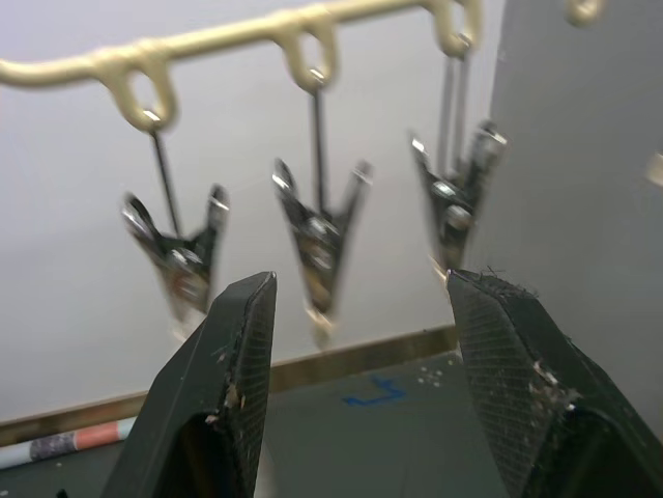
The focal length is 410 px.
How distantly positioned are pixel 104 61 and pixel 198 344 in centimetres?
18.0

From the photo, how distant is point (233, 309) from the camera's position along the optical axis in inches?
3.04

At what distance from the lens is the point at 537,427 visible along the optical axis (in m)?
0.063

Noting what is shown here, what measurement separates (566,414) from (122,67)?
221 millimetres

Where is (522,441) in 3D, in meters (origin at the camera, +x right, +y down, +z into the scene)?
(0.032, 0.032, 0.066)

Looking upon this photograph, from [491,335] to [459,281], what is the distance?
0.063ft

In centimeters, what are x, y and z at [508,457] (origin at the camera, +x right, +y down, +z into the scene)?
(3.2, 3.7, 7.1)

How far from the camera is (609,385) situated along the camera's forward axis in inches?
2.37

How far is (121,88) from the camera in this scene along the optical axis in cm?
20.4

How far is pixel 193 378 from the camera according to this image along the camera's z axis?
6.3 centimetres

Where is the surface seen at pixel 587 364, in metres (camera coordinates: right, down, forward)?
(0.040, 0.018, 0.063)

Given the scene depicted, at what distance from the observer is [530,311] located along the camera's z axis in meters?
0.073

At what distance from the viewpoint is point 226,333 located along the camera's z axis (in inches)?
2.79

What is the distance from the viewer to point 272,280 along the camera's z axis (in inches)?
3.76

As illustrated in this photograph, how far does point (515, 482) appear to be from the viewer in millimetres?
69

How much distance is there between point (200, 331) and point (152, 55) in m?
0.178
